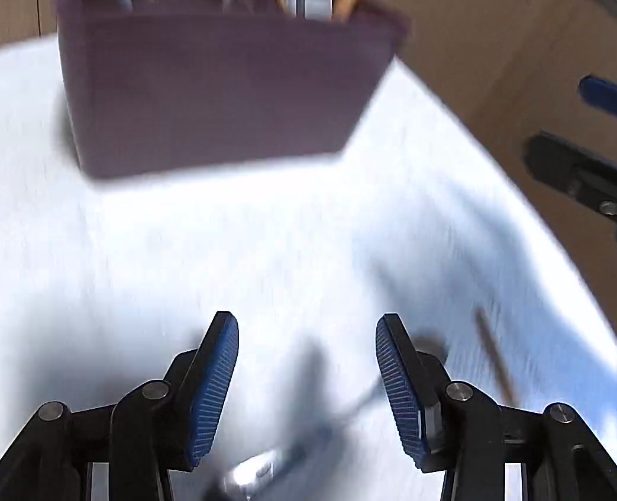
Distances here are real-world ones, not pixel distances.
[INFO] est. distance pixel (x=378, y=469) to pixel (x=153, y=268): 14 cm
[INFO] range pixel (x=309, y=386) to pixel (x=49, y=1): 38 cm
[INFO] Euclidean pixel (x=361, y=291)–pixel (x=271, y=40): 13 cm
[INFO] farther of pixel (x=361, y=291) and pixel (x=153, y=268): pixel (x=361, y=291)
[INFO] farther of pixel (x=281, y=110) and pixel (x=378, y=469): pixel (x=281, y=110)
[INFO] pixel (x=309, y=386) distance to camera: 16 cm
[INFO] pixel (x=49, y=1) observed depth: 21 cm
